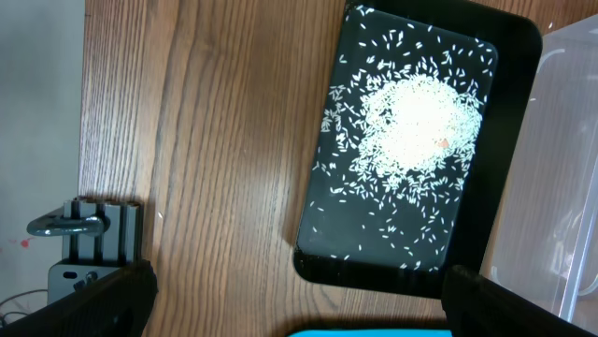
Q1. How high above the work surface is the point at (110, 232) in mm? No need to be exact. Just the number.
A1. 20

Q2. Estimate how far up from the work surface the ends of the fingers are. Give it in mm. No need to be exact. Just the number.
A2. 206

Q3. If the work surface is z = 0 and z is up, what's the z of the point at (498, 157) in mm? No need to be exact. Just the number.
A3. 27

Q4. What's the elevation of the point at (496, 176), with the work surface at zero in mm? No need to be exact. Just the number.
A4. 31

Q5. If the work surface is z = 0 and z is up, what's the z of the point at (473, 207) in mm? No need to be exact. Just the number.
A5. 17

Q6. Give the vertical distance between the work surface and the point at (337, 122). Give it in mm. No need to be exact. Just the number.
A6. 0

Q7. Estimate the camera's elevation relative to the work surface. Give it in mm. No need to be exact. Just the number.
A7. 295

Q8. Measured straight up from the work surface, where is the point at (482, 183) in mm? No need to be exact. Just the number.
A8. 20

